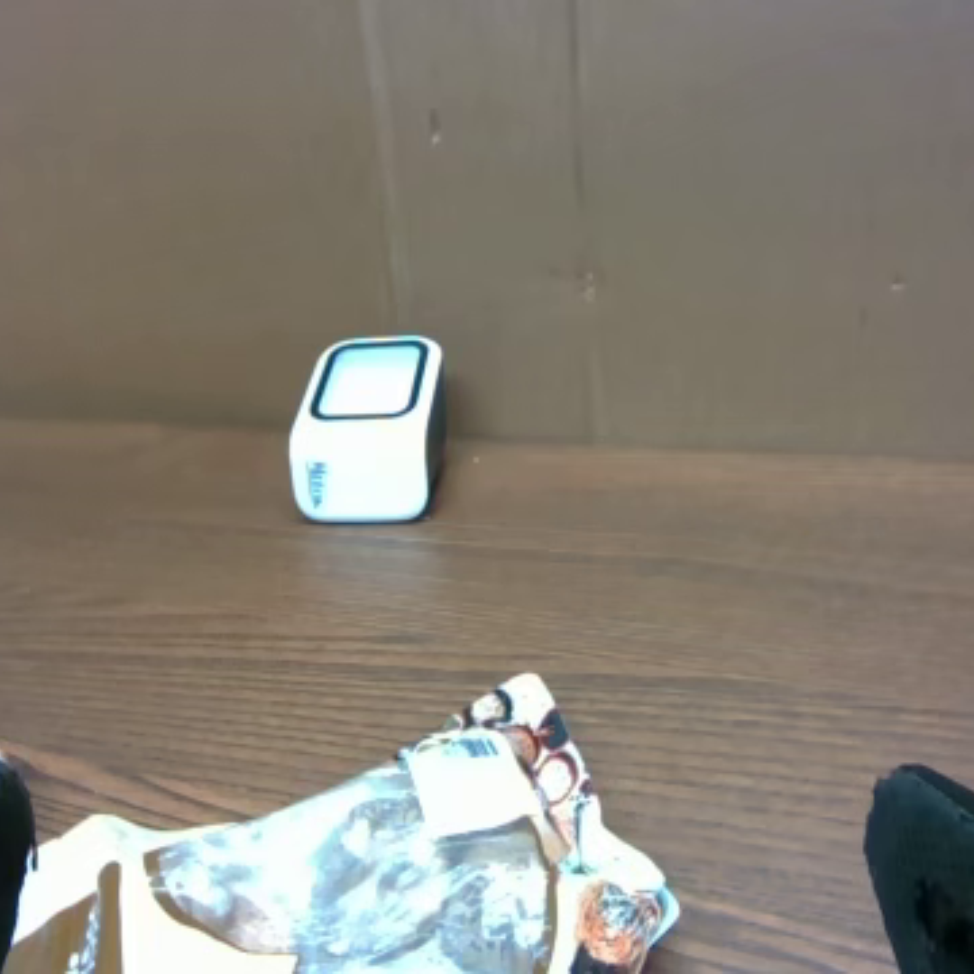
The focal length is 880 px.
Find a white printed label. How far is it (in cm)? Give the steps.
Pixel: (472, 783)
Endpoints: (420, 798), (521, 767)
Apparent size = √((521 − 420)² + (798 − 767)²) = 106 px
Actual size ≈ 3.7 cm
Depth = focal length × actual size ÷ apparent size = 880 × 3.7 ÷ 106 = 30.7 cm
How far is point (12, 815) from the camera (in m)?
0.092
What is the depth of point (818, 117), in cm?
50.8
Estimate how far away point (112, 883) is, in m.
0.277
